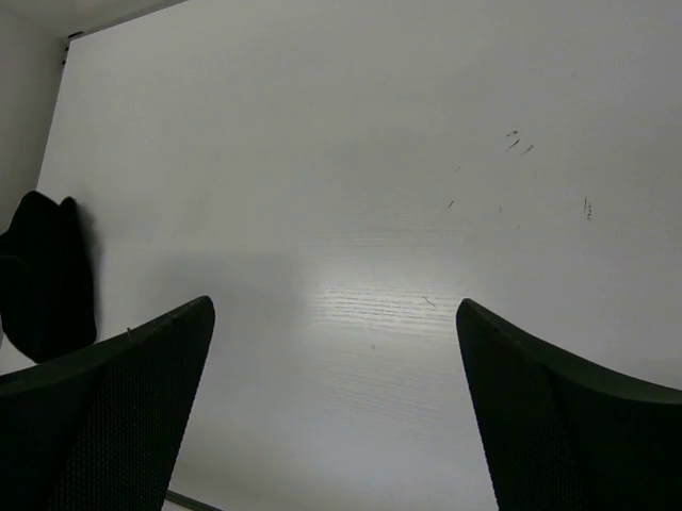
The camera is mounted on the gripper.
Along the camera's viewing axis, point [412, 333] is 40.1 cm out.
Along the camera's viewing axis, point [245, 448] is 45.8 cm out.
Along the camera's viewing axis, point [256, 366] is 47.2 cm out.
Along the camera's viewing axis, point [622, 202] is 34.4 cm out.
